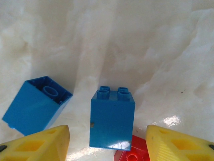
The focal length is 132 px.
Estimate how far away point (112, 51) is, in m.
0.12
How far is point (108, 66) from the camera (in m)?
0.12
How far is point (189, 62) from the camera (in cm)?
11.6
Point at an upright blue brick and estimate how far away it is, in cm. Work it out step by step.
Position in the image: (111, 122)
Edges: (109, 149), (113, 90)
Size in the image = sqrt((113 - 109)^2 + (149 - 90)^2) = 59 px
True size: about 4.7 cm
Depth = focal length * true size / size in the image = 132 * 4.7 / 59 = 10.5 cm
